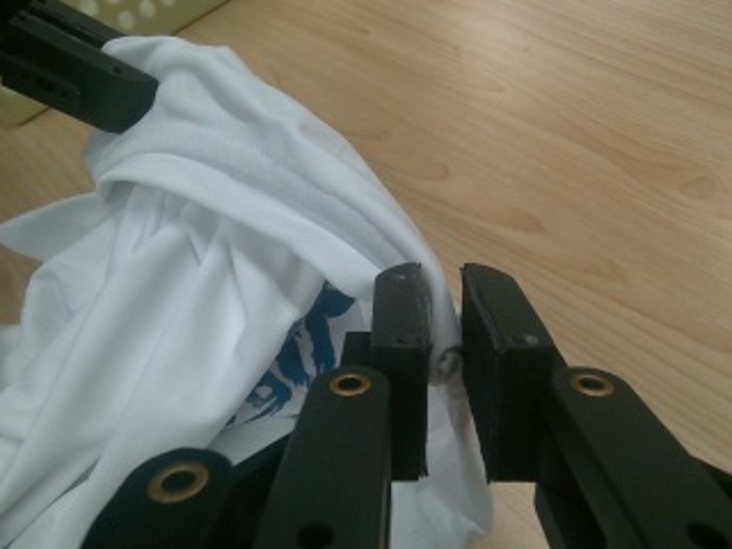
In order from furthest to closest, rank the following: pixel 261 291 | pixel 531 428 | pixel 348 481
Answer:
pixel 261 291, pixel 531 428, pixel 348 481

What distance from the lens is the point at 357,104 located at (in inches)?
10.38

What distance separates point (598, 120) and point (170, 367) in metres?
0.212

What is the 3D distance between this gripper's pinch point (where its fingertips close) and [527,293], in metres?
0.086

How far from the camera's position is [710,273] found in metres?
0.177

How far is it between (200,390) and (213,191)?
0.053 m

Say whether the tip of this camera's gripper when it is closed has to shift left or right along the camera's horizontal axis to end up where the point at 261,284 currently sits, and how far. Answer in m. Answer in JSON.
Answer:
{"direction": "left", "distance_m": 0.043}

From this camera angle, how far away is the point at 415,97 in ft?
0.851

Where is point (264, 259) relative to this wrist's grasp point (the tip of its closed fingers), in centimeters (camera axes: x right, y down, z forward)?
(-4.3, -1.0, 2.4)

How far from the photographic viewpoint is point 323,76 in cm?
28.2

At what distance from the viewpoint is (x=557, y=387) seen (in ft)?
0.221

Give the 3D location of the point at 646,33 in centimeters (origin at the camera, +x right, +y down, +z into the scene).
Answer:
(15.3, -13.2, 25.9)

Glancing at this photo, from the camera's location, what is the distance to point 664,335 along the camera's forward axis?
0.167 meters

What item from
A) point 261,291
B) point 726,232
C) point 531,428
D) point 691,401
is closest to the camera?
point 531,428

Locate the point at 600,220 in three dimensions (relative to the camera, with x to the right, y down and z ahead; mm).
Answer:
(96, -22, 198)

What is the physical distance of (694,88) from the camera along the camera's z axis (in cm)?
23.0

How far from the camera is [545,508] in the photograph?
0.231 ft

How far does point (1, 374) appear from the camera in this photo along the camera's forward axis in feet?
0.669

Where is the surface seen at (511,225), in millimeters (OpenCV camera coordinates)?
(61, -21, 204)

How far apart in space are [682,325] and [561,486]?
0.133m

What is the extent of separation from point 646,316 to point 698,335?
18mm

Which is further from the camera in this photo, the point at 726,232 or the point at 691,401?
the point at 726,232

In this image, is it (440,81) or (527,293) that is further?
(440,81)

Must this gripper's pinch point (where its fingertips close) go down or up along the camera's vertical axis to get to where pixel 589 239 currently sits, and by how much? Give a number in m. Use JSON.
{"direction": "up", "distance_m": 0.021}

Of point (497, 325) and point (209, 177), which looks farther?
point (209, 177)

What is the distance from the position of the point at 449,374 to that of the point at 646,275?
126mm

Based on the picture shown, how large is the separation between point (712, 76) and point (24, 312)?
1.079ft
